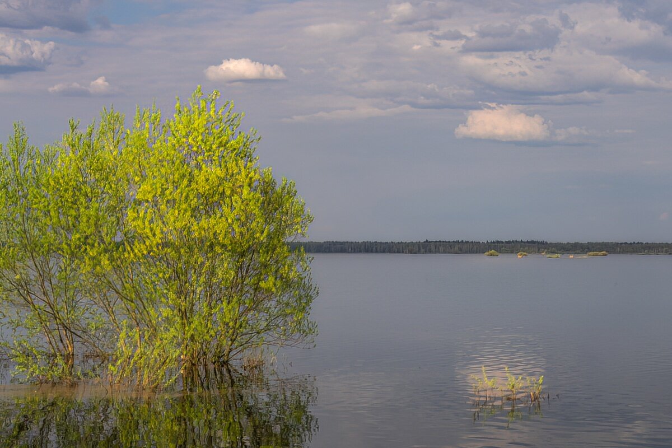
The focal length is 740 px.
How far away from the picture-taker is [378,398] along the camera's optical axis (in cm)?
3288

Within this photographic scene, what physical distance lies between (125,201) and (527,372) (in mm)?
22751

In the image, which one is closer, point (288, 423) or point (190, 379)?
point (288, 423)

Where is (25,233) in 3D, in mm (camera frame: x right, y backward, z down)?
(-13885, -32938, 413)

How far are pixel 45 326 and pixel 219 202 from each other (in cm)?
1010

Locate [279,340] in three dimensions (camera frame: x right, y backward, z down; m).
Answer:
(-3.01, -39.38, 6.24)

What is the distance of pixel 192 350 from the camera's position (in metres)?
34.7

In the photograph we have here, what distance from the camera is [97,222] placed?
32.0m

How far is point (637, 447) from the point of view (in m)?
24.9

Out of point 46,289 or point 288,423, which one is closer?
point 288,423

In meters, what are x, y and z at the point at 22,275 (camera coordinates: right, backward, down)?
(-14.28, -33.56, 2.33)

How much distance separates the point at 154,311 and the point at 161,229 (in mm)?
3689

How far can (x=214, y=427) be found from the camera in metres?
27.4

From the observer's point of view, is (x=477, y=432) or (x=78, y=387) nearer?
(x=477, y=432)

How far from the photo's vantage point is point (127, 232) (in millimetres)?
32594

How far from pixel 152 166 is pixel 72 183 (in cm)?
355

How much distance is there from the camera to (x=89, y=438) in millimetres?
25469

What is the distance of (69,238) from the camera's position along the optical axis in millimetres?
32938

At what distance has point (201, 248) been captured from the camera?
3297 cm

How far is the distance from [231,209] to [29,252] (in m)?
9.22

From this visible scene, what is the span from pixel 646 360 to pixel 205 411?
28353 mm
